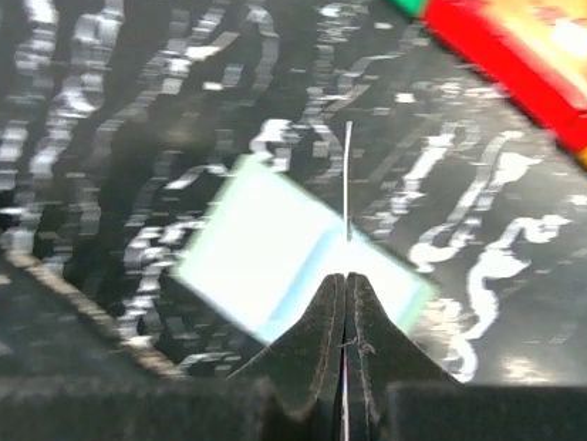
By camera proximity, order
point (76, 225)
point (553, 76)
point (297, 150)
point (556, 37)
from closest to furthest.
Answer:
point (553, 76)
point (556, 37)
point (297, 150)
point (76, 225)

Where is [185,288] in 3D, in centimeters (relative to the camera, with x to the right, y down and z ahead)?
(-7.8, 4.9, 42.0)

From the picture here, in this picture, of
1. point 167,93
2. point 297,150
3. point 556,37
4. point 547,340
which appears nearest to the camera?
point 556,37

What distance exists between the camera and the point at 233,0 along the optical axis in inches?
15.28

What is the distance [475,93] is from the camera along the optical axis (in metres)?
0.338

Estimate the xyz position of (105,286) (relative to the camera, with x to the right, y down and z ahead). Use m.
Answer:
(-0.142, 0.051, 0.443)

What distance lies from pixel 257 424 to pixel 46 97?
1.528 feet

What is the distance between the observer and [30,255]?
46.6cm

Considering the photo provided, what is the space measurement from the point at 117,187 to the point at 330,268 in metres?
0.177

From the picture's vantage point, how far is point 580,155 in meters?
0.319

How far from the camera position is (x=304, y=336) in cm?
10.1

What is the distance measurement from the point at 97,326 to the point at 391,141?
27.0cm

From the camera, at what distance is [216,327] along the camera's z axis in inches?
16.27

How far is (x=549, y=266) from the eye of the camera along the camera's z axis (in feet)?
1.084

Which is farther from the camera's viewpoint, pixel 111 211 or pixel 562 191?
pixel 111 211

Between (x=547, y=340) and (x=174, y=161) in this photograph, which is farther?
(x=174, y=161)

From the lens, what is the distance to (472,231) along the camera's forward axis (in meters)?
0.345

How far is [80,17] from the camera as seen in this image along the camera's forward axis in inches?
16.99

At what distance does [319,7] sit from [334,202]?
0.129 meters

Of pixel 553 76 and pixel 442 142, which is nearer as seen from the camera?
pixel 553 76

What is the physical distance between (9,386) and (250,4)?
382mm

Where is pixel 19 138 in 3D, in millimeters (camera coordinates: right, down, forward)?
(-215, -64, 460)

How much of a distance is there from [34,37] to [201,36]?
14.2 cm
